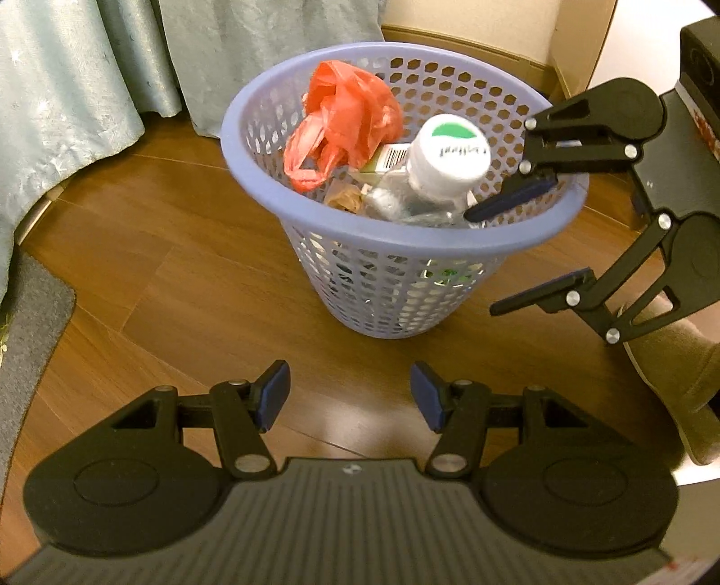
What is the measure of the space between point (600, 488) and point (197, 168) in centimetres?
52.1

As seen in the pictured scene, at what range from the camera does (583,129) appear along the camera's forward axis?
0.152 meters

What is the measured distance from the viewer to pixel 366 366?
0.288 metres

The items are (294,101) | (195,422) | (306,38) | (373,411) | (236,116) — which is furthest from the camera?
(306,38)

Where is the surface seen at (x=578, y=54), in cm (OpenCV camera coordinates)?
(39.9, -40.9, 38.4)

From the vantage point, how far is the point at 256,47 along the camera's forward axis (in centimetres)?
35.9

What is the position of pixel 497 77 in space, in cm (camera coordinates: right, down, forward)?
(11.1, -16.3, 20.8)

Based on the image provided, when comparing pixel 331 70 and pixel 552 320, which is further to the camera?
pixel 552 320

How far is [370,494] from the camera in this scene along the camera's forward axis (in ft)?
0.170

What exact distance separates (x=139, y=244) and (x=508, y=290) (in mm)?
447

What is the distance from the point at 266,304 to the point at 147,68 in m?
0.483

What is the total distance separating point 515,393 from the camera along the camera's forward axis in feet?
0.888

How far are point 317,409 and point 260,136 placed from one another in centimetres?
21.9

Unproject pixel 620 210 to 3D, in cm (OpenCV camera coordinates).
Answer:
(42.5, -11.6, 39.7)

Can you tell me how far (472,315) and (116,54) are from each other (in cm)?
70.3

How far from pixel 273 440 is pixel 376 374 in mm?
109

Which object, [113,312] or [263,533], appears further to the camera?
[113,312]

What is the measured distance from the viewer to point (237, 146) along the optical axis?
0.150 m

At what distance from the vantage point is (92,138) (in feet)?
1.317

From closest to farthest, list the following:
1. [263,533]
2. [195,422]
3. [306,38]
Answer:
[263,533], [195,422], [306,38]

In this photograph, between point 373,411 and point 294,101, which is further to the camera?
point 373,411

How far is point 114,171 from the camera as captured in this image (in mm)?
442

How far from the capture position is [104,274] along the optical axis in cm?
33.7
